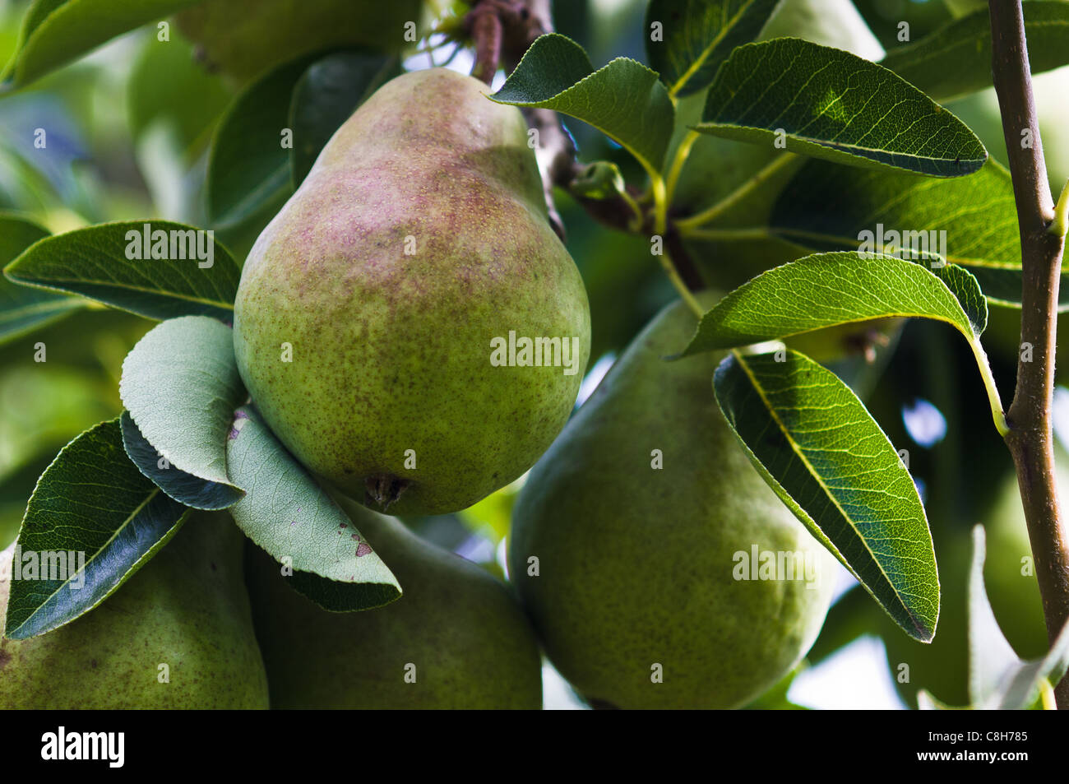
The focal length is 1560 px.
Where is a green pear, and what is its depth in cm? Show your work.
Pixel: (417, 303)
Edge pixels: (401, 515), (437, 68)
Size in pixels = √((437 - 401)² + (515 - 68)²) = 448 px
Actual size ≈ 9.3 cm
Depth = focal length · actual size / size in pixels = 1560 · 9.3 / 448 = 32.4 cm
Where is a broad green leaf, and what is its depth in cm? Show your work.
Pixel: (841, 299)
Edge pixels: (702, 317), (978, 285)
Size in pixels = √((978 - 702)² + (317 - 285)²) = 278 px
Actual size ≈ 6.0 cm
Depth = focal length · actual size / size in pixels = 1560 · 6.0 / 278 = 33.7 cm
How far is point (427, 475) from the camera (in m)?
0.33
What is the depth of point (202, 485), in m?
0.32
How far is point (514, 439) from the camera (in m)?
0.33
